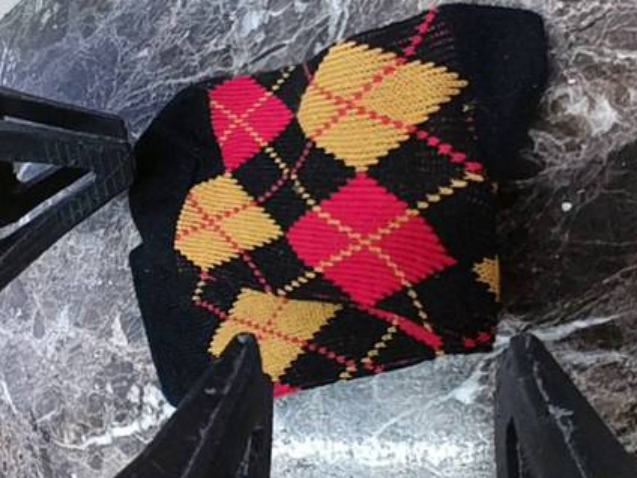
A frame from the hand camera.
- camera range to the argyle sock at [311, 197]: 0.148 m.
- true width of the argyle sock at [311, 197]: 0.095 m.
